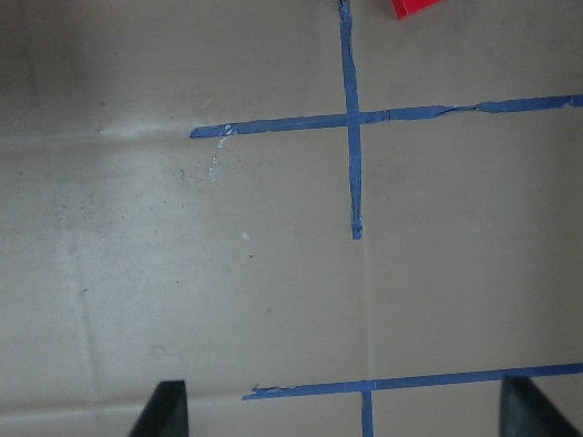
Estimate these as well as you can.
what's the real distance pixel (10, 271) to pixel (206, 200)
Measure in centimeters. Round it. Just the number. 18
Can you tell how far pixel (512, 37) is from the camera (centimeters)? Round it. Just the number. 40
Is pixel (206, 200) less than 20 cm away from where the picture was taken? no
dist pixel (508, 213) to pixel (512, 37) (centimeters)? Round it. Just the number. 14
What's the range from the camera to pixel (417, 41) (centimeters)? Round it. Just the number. 41
